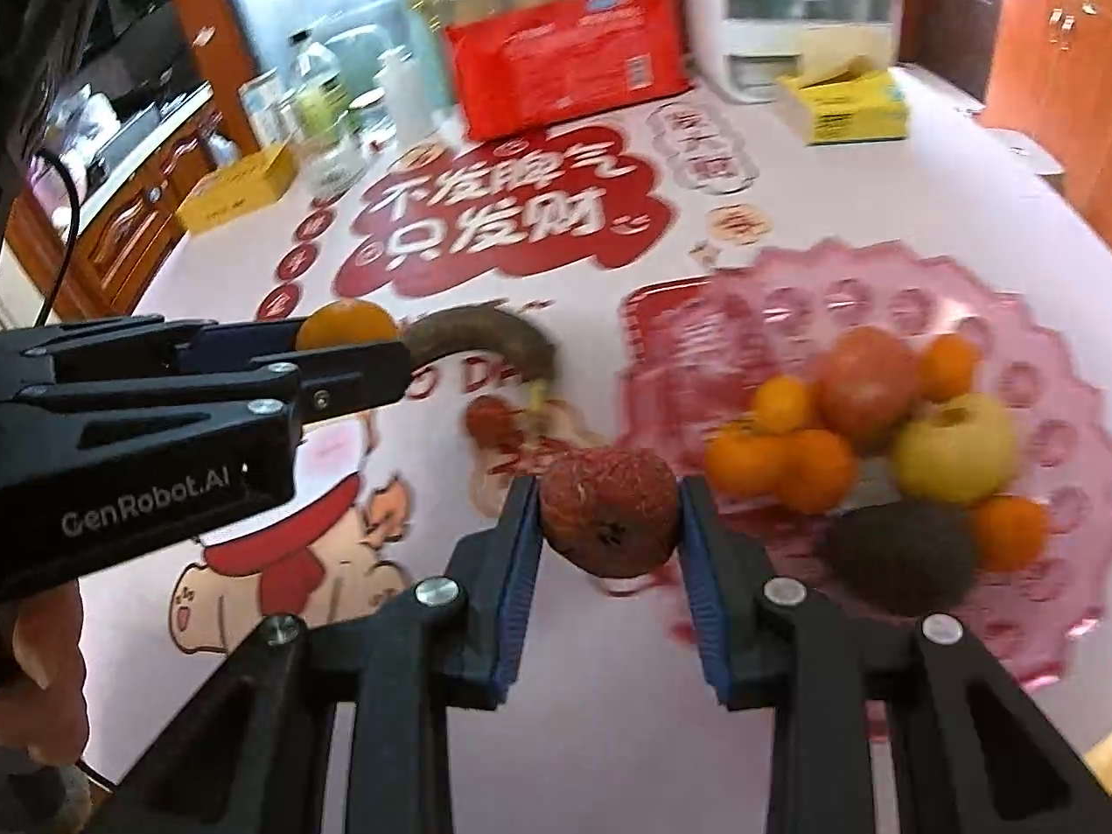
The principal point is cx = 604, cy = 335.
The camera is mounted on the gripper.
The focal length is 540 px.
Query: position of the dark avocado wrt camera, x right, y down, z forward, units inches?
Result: (5.0, 3.5, 7.6)
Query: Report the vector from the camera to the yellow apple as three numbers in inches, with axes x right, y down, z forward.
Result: (6.4, 1.8, 8.4)
